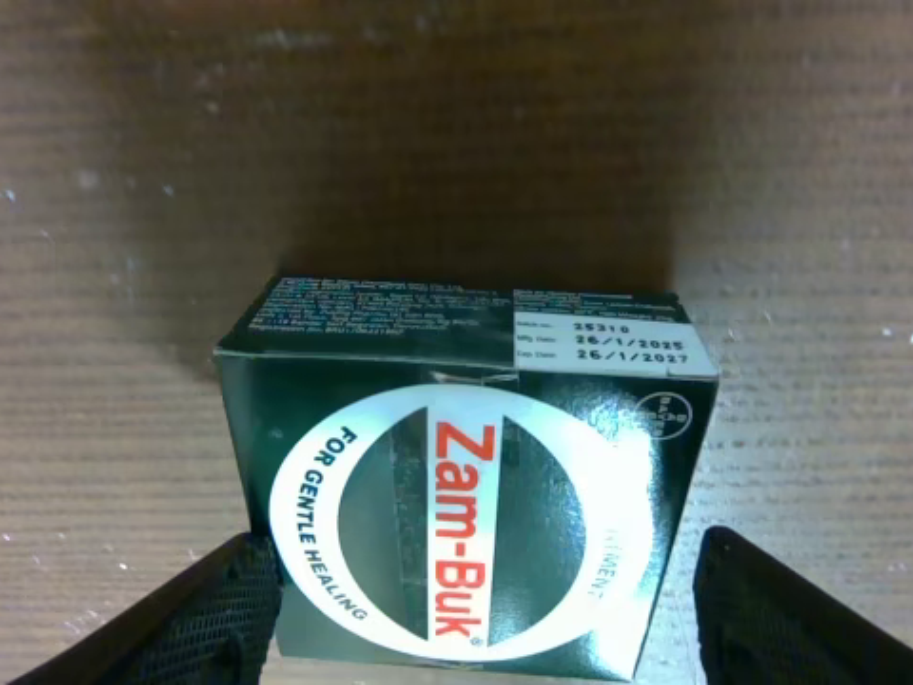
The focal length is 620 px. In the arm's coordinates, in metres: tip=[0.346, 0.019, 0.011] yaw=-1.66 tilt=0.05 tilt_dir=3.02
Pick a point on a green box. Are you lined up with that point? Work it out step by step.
Green box: pixel (468, 425)
Spot straight below the gripper: (464, 561)
Error right in the picture ≈ 0.000 m
Error up in the picture ≈ 0.029 m
Picture right, in the arm's axes = (cos(yaw), sin(yaw)) = (cos(-1.66), sin(-1.66)) = (-0.089, -0.996)
Picture up, in the arm's axes = (-sin(yaw), cos(yaw)) = (0.996, -0.089)
Move = error right × picture right + error up × picture up = 0.000 × (-0.089, -0.996) + 0.029 × (0.996, -0.089) = (0.029, -0.003) m
New position = tip + move = (0.346, 0.019) + (0.029, -0.003) = (0.375, 0.016) m
Length of the move = √(0.029² + (-0.003)²) = 0.029 m
Lined up (within 0.02 m)? 0.029 ≥ 0.02, so no
